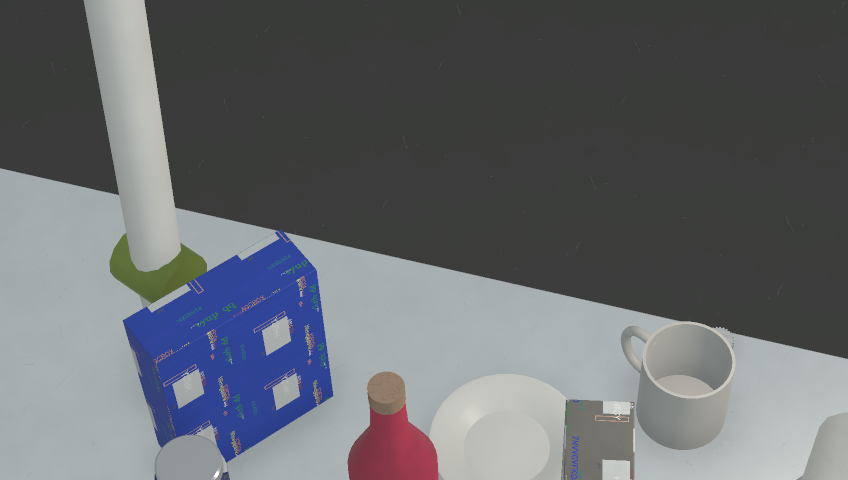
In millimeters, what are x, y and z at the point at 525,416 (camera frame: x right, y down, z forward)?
(99, 172, 1722)

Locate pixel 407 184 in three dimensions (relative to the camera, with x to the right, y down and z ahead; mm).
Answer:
(-27, -90, 2875)

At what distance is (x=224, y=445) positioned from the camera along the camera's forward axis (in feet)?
5.517

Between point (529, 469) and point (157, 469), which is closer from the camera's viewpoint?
point (157, 469)

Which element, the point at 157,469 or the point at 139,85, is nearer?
the point at 139,85

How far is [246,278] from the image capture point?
1.576 metres

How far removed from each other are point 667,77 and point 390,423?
5.585 feet

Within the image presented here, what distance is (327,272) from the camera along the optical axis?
184.1cm

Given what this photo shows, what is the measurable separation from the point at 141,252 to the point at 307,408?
25.6 cm

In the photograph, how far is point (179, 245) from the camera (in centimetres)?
160.3

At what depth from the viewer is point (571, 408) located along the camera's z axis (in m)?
1.411

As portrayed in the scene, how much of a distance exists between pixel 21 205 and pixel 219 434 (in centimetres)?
41.0

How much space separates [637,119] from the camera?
2.945 meters

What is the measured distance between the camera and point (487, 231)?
281.1 cm

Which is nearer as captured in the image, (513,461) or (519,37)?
(513,461)

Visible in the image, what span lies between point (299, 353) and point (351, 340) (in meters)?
0.139

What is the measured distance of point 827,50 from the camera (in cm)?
302.7
